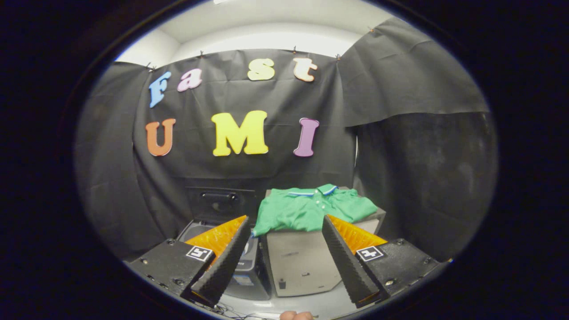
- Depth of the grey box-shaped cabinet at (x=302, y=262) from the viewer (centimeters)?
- 36.5 cm
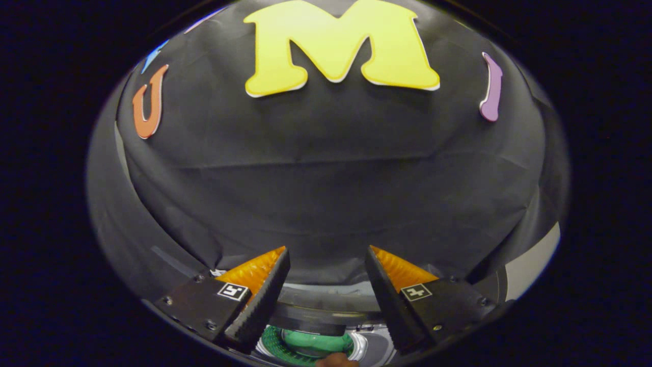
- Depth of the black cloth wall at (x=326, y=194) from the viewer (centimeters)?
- 39.0 cm
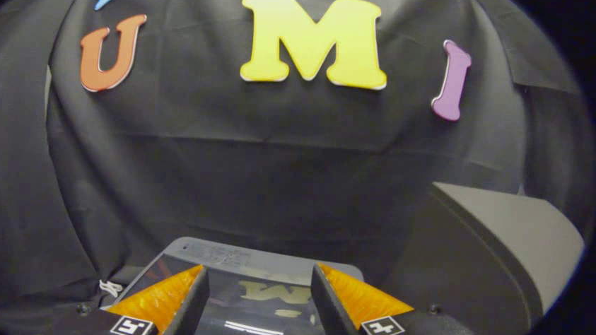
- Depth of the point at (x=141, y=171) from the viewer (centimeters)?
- 55.4 cm
